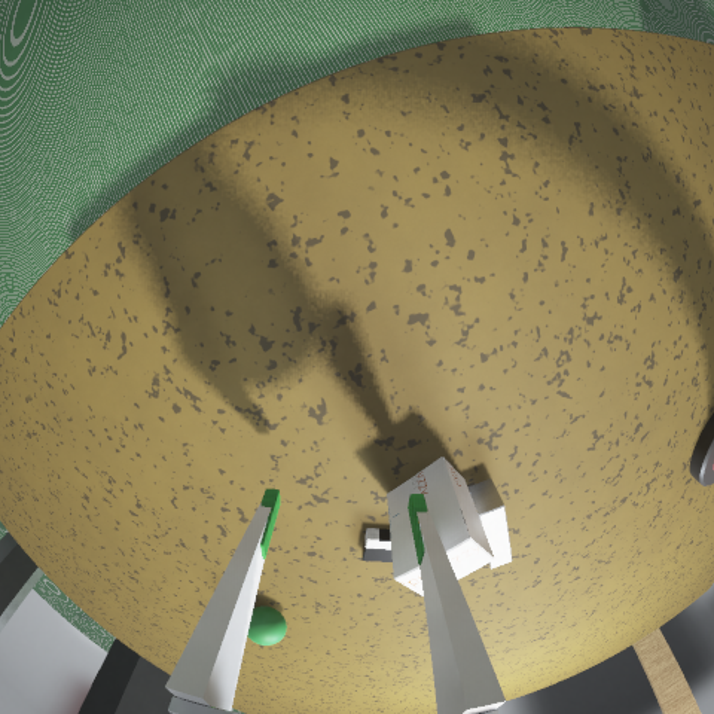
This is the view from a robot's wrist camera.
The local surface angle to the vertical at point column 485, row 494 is 0 deg.
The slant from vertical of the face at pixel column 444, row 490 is 0 deg.
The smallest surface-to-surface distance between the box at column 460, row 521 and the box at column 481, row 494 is 0.7 centimetres.
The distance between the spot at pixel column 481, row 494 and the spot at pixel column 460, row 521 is 5.5 centimetres.
